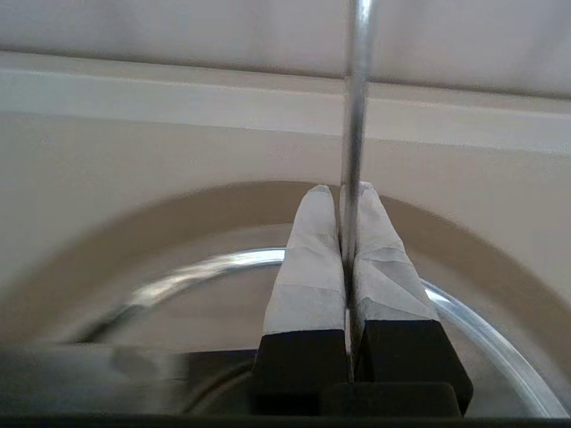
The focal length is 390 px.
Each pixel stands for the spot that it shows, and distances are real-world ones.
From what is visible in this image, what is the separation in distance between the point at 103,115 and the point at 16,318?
129 mm

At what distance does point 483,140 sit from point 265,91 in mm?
140

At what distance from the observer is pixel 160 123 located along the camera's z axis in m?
0.242

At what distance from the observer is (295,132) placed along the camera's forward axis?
241mm

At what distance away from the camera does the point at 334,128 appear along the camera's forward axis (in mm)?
240

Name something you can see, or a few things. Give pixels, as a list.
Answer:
- rod [355, 118]

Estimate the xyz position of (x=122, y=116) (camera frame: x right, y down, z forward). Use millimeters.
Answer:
(-100, -60, 242)

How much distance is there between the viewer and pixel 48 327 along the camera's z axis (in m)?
0.166

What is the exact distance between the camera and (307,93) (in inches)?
9.10

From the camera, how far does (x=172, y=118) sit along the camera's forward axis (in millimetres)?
241

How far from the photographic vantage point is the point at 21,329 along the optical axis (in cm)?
16.6

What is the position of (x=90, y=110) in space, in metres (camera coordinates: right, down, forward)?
(-0.120, -0.063, 0.242)

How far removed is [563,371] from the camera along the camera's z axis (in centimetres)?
16.2
